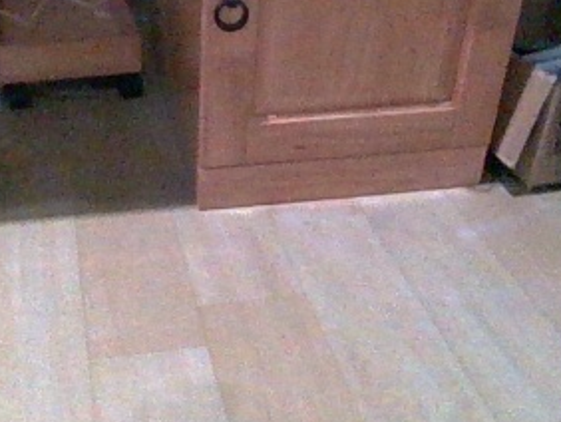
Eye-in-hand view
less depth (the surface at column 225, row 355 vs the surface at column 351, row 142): The surface at column 225, row 355
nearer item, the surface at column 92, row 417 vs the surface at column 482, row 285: The surface at column 92, row 417
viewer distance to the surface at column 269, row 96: 100.5 centimetres
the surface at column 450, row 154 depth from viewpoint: 112.7 centimetres
